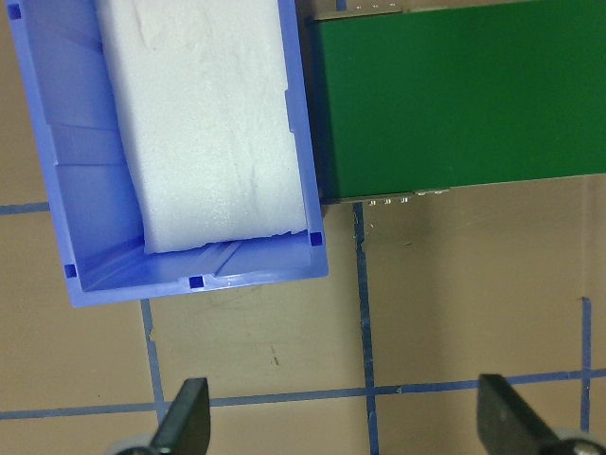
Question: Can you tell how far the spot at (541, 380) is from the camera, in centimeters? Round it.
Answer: Looks like 48 centimeters.

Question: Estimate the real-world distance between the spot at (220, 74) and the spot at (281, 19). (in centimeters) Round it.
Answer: approx 10 centimeters

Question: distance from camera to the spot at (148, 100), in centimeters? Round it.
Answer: The depth is 40 centimeters.

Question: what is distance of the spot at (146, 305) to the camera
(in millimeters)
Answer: Looks like 475 millimeters.

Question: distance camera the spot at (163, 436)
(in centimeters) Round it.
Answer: The spot at (163, 436) sits about 11 centimeters away.

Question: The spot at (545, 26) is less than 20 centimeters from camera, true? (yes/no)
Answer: No

